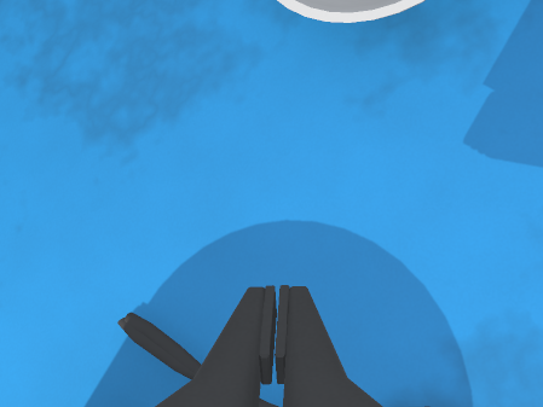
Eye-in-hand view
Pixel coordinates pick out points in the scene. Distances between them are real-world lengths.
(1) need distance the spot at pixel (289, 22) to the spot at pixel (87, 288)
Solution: That's roughly 104 millimeters.
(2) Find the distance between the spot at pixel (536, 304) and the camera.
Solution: The spot at pixel (536, 304) sits about 152 millimeters away.
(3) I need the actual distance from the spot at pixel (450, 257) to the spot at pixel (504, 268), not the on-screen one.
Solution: 14 millimeters or so.
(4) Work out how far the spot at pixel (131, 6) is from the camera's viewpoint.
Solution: Roughly 237 millimeters.
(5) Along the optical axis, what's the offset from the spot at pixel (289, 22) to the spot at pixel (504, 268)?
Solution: Estimated -47 millimeters.
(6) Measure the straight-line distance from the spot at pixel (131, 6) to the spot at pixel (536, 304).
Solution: About 168 millimeters, straight-line.
